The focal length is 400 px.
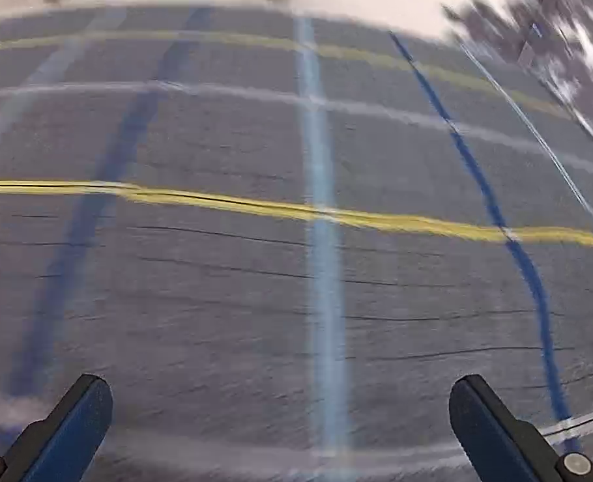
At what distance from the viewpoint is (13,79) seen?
0.24m

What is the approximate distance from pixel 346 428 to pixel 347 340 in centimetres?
3.4

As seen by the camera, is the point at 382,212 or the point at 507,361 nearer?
the point at 507,361

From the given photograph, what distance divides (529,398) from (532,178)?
0.575 feet

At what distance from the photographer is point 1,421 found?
9.7 centimetres

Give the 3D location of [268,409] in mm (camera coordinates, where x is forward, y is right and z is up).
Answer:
(120, -9, -54)

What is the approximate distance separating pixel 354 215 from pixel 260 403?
0.330 feet

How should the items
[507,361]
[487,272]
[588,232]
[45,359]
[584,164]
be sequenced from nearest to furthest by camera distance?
[45,359], [507,361], [487,272], [588,232], [584,164]

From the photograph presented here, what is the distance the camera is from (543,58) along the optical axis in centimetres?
59.2

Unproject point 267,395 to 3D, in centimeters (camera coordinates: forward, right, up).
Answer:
(12.4, -0.9, -5.0)

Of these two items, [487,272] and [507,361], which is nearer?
[507,361]

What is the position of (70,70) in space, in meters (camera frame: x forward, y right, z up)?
(0.258, -0.175, 0.137)

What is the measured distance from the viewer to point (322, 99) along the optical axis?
264mm

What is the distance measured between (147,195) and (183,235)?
32 millimetres

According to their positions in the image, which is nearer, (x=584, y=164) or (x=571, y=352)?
(x=571, y=352)

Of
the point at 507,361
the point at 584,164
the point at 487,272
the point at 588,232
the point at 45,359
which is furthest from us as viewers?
the point at 584,164

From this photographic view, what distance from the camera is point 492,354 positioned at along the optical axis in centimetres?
14.6

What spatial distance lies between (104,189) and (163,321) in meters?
0.08

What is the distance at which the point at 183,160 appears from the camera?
0.645ft

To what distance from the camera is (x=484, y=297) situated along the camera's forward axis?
16.6 centimetres

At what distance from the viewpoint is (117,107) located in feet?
0.74

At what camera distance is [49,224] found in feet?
0.51
